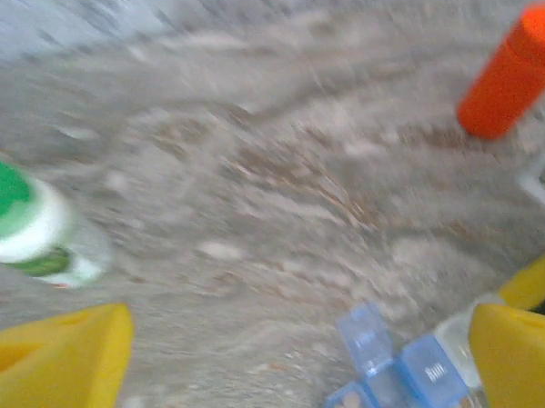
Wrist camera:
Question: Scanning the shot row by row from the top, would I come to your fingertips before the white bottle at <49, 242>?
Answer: no

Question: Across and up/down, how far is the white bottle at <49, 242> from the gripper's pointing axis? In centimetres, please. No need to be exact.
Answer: 14 left, 4 down

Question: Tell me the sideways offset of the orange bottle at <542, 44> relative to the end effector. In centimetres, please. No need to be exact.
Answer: 17 right

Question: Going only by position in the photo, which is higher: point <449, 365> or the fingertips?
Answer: the fingertips

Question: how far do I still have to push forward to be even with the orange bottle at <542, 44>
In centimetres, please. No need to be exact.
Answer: 20

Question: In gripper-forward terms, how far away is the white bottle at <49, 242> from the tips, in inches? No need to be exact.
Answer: 4

